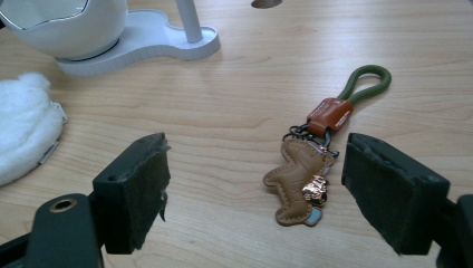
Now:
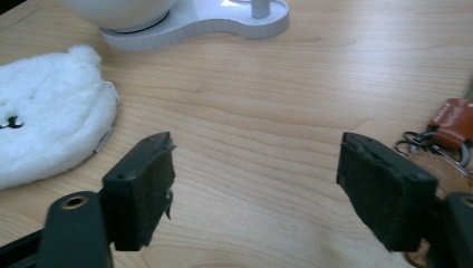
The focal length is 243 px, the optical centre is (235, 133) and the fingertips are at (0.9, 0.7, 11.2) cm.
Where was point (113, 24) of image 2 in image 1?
[65, 53]
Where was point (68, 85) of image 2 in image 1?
[15, 107]
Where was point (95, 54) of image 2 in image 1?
[44, 79]
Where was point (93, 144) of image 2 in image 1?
[37, 156]
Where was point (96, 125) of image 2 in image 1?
[40, 140]
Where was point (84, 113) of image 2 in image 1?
[29, 130]
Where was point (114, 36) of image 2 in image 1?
[67, 63]
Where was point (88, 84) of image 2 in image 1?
[35, 105]
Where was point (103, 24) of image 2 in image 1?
[56, 53]
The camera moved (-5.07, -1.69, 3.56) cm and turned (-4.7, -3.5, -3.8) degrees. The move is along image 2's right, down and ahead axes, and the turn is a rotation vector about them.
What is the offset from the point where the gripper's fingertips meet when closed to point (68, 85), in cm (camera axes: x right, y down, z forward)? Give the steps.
In image 1: (15, 107)
Lens distortion: small
With the camera's turn undone = (15, 107) rotated by (4.7, 3.5, 3.8) degrees = (41, 75)
Shift in x = 41 - 68 = -27 px
Pixels from centre = 41 - 235 = -194 px
Depth = (focal length * move right - pixels from centre * move ahead) / shift = (243 * (-5.07) - (-194) * 3.56) / (-27) = (-1232.01 - (-690.64)) / (-27) = -541.37 / (-27) = 20.1 cm
Right of the camera: about -14.0 cm
Down from the camera: about -4.0 cm
Offset = (right, down, depth) - fingertips = (-14.0, -4.0, 20.1) - (0.9, 0.7, 11.2) = (-14.9, -4.7, 8.9) cm
Would closing now pinch that exact spot? no
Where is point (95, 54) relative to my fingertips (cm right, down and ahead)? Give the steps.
In image 1: (44, 79)
Lens distortion: small
With the camera's turn undone = (44, 79) rotated by (4.7, 3.5, 3.8) degrees = (67, 49)
Shift in x = 67 - 95 = -28 px
Pixels from centre = 67 - 235 = -168 px
Depth = (focal length * move right - pixels from centre * move ahead) / shift = (243 * (-5.07) - (-168) * 3.56) / (-28) = (-1232.01 - (-598.08)) / (-28) = -633.93 / (-28) = 22.6 cm
Right of the camera: about -13.2 cm
Down from the camera: about -7.5 cm
Offset = (right, down, depth) - fingertips = (-13.2, -7.5, 22.6) - (0.9, 0.7, 11.2) = (-14.1, -8.2, 11.4) cm
Would closing now pinch that exact spot? no
